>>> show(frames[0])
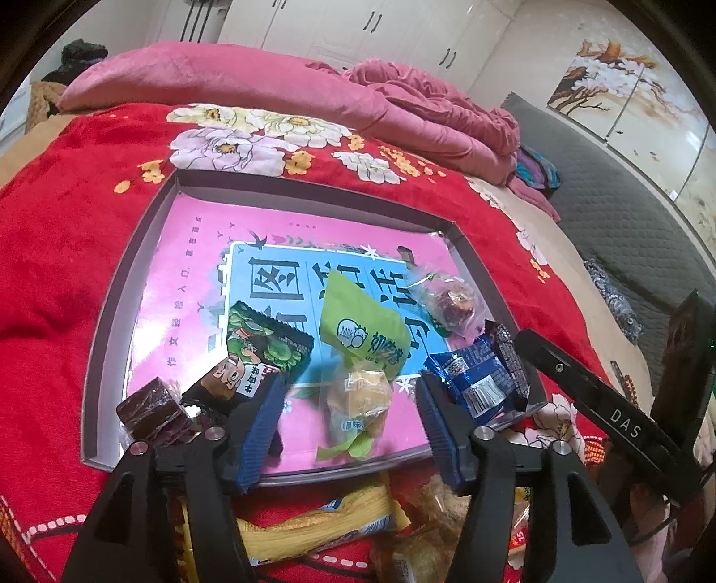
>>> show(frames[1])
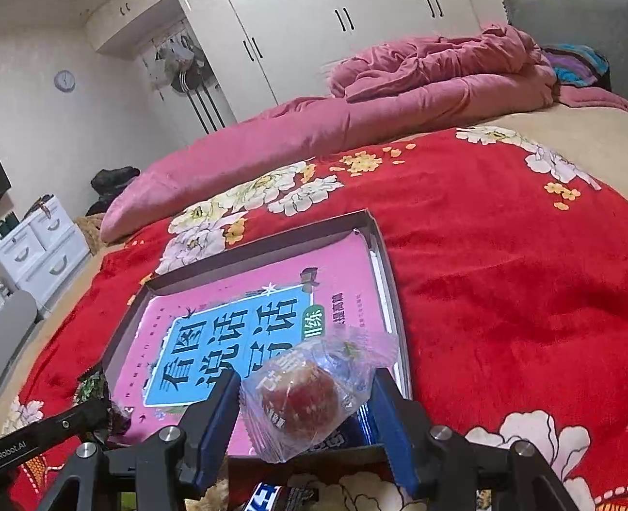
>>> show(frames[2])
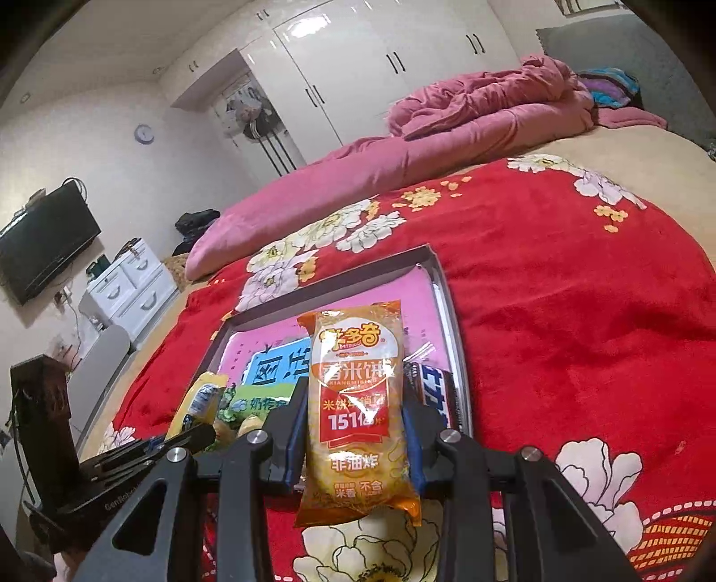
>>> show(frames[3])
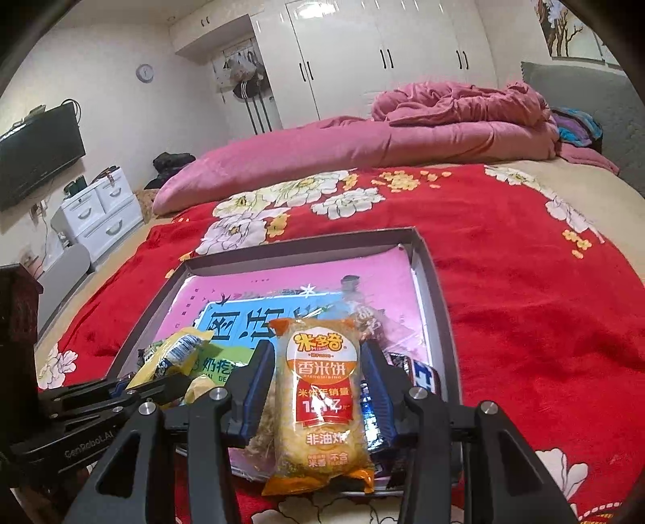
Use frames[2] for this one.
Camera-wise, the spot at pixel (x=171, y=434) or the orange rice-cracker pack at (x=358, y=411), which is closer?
The orange rice-cracker pack at (x=358, y=411)

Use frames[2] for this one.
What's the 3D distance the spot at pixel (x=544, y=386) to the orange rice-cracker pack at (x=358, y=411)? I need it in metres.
About 0.131 m

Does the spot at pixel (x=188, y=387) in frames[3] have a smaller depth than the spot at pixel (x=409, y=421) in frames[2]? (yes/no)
No

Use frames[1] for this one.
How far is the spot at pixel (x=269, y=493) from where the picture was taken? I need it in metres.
About 0.116 m

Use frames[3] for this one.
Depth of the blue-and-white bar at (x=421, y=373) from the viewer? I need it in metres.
About 0.122 m

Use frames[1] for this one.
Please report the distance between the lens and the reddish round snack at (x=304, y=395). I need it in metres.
About 0.094 m

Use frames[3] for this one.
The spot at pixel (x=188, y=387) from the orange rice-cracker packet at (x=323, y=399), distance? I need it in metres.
About 0.113 m

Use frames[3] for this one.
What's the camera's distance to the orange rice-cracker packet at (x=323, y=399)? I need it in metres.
About 0.100 m

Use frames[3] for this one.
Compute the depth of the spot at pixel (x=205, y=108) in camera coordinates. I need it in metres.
About 2.282 m

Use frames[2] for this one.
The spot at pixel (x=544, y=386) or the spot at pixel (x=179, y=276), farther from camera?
The spot at pixel (x=179, y=276)

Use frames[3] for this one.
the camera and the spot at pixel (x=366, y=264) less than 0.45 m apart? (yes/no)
Yes

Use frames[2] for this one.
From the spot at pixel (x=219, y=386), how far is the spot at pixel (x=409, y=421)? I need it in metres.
About 0.166 m

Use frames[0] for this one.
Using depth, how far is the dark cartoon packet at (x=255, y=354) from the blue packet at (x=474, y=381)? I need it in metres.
About 0.136 m

